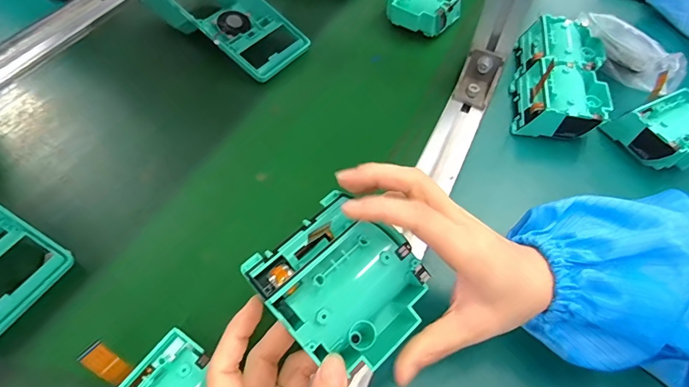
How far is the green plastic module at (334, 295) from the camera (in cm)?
21.7
